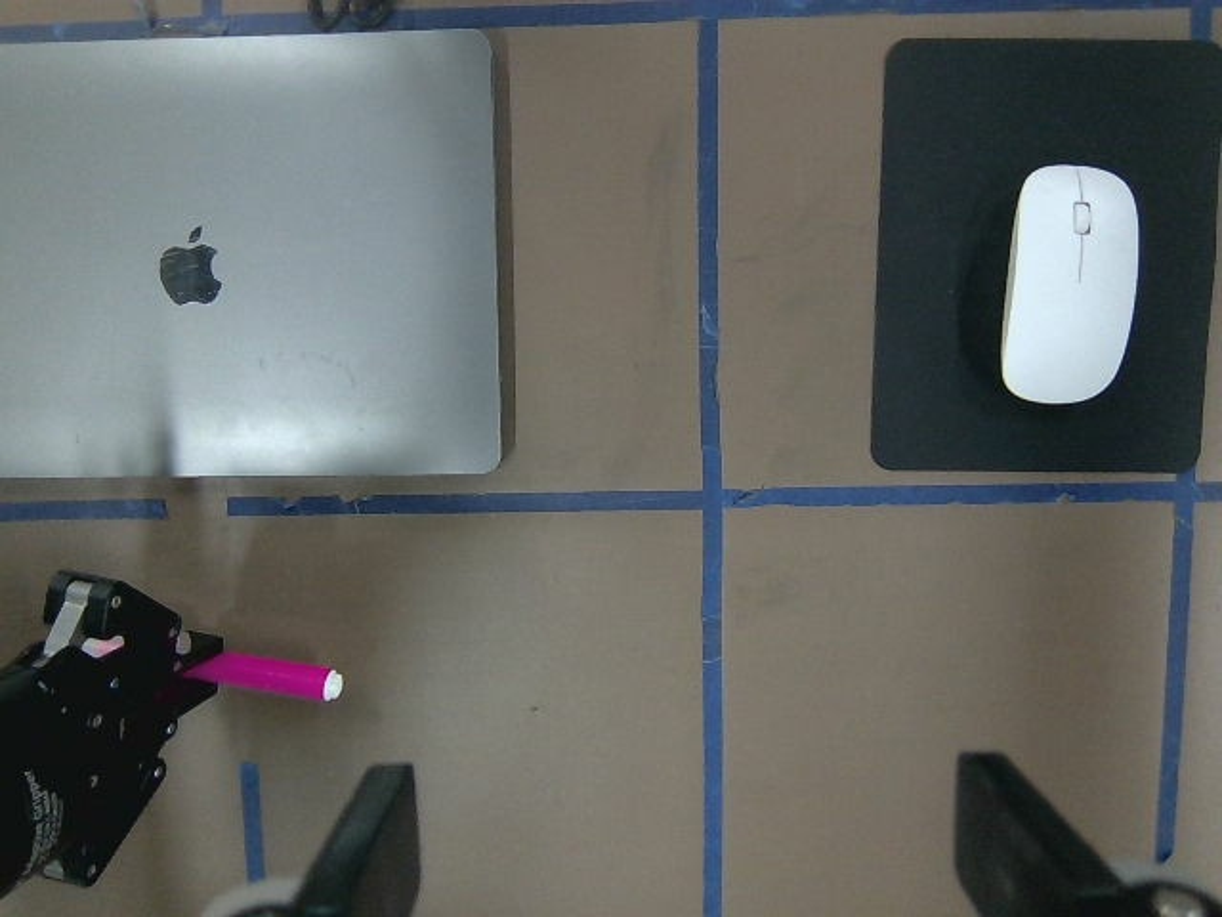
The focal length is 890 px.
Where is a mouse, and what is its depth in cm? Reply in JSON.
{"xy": [1072, 285], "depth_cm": 40.9}
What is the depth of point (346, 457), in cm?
44.5
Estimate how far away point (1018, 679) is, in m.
0.456
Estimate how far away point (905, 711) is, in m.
0.459
